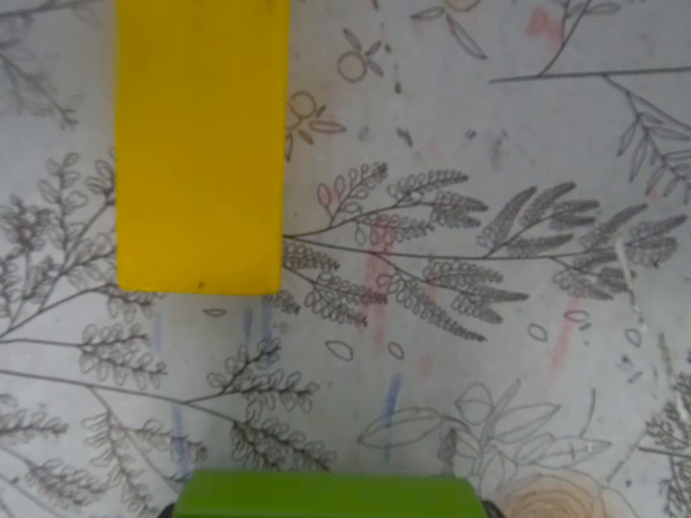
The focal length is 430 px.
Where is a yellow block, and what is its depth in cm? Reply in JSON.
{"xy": [200, 94], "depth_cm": 7.6}
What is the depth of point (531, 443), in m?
0.108
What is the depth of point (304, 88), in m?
0.091
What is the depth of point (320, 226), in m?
0.096
